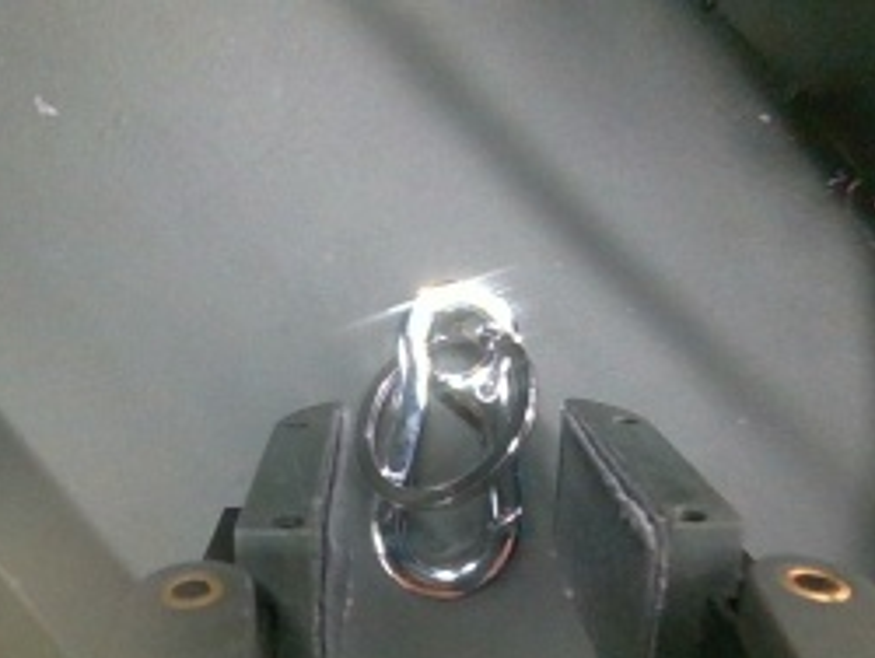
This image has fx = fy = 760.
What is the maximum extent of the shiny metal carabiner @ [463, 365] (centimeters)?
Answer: 5.0
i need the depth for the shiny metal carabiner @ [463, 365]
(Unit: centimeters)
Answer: 10.7
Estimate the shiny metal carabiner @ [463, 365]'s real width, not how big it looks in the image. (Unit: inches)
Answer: 0.9
